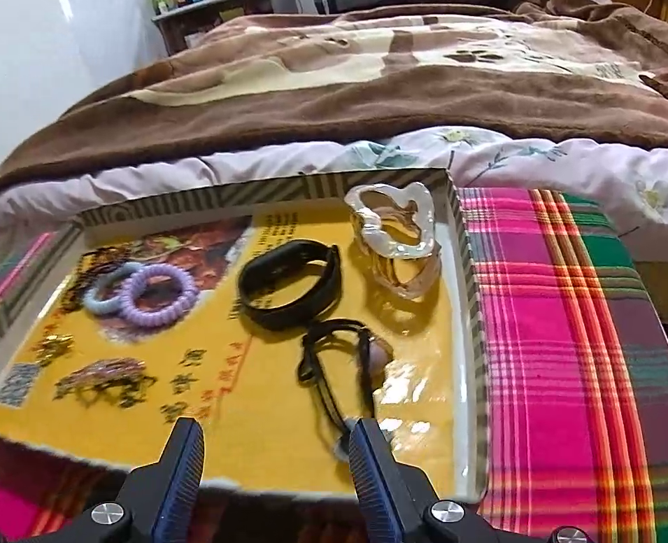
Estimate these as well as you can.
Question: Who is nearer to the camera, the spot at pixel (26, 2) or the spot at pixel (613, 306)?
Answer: spot at pixel (613, 306)

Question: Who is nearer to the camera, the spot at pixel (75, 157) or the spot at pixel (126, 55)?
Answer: spot at pixel (75, 157)

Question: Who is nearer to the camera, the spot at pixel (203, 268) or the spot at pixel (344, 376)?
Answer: spot at pixel (344, 376)

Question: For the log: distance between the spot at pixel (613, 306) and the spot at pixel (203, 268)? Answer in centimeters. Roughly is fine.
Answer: 27

